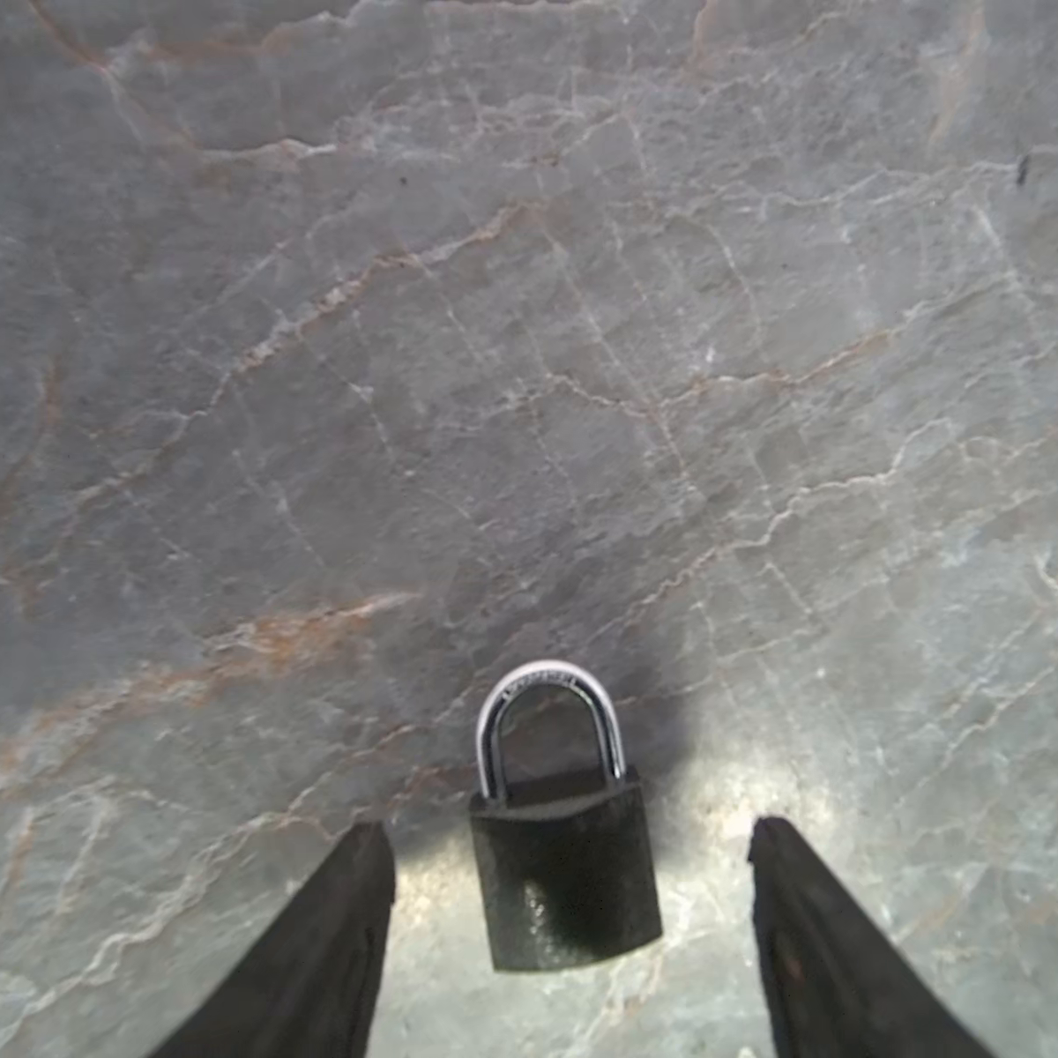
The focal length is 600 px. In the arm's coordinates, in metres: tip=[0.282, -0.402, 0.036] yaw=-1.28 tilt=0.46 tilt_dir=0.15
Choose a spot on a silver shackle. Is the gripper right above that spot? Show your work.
Silver shackle: at (550, 725)
Going straight down, the gripper lands at: (550, 830)
Error right in the image ≈ 0.001 m
Error up in the image ≈ 0.013 m
Image right, in the arm's axes = (cos(yaw), sin(yaw)) = (cos(-1.28), sin(-1.28)) = (0.287, -0.958)
Image up, in the arm's axes = (-sin(yaw), cos(yaw)) = (0.958, 0.287)
Move = error right * image right + error up * image up = 0.001 * (0.287, -0.958) + 0.013 * (0.958, 0.287) = (0.013, 0.003) m
Goal = tip + move = (0.282, -0.402) + (0.013, 0.003) = (0.295, -0.399) m
Distance to move = sqrt(0.013^2 + 0.003^2) = 0.013 m
Lined up (within 0.02 m)? 0.013 < 0.02, so yes
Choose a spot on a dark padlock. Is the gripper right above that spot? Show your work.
Dark padlock: at (564, 872)
Going straight down, the gripper lands at: (550, 830)
Error right in the image ≈ 0.002 m
Error up in the image ≈ -0.007 m
Image right, in the arm's axes = (cos(yaw), sin(yaw)) = (cos(-1.28), sin(-1.28)) = (0.287, -0.958)
Image up, in the arm's axes = (-sin(yaw), cos(yaw)) = (0.958, 0.287)
Move = error right * image right + error up * image up = 0.002 * (0.287, -0.958) + (-0.007) * (0.958, 0.287) = (-0.006, -0.004) m
Goal = tip + move = (0.282, -0.402) + (-0.006, -0.004) = (0.276, -0.406) m
Distance to move = sqrt((-0.006)^2 + (-0.004)^2) = 0.007 m
Lined up (within 0.02 m)? 0.007 < 0.02, so yes
